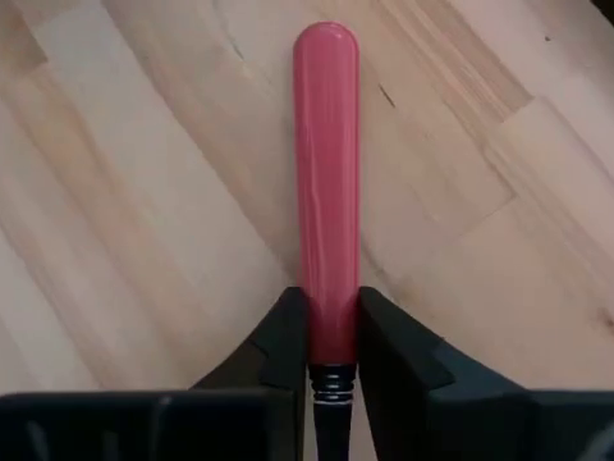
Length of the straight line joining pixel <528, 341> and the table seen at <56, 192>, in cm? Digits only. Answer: 13.5
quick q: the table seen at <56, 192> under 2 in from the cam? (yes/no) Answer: no
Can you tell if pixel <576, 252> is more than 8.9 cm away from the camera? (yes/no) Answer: yes
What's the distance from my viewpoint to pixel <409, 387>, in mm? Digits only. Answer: 67
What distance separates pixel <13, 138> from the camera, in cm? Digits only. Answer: 11.4
